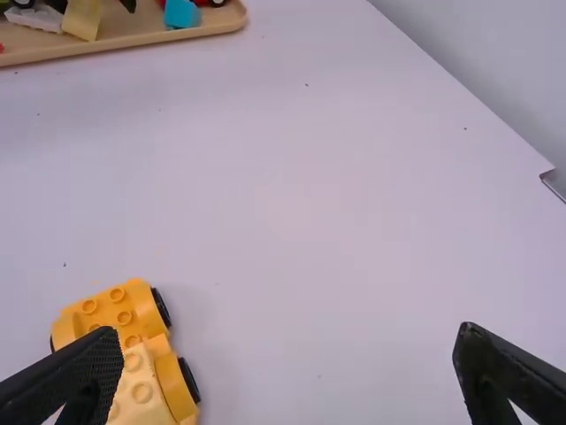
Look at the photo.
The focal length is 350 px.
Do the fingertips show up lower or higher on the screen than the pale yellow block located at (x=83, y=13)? lower
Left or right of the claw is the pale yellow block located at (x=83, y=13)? left
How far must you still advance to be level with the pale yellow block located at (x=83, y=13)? ~353 mm
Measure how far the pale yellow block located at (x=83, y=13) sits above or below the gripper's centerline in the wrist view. 107 mm up
